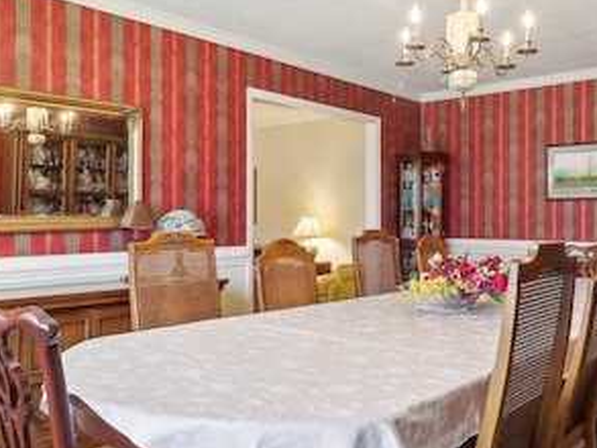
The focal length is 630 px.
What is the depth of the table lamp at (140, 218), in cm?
352.0
